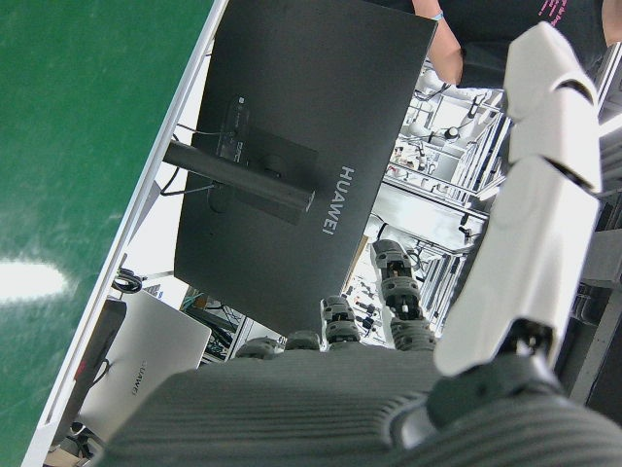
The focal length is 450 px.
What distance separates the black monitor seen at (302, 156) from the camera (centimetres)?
approximately 67.2 cm
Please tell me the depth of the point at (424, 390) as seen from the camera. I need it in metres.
approximately 0.083 m
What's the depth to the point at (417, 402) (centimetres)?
approximately 7.8 cm
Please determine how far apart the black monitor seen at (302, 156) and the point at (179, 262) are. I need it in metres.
approximately 0.324 m
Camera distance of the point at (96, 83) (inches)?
approximately 9.5 in
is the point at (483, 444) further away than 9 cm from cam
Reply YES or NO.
NO
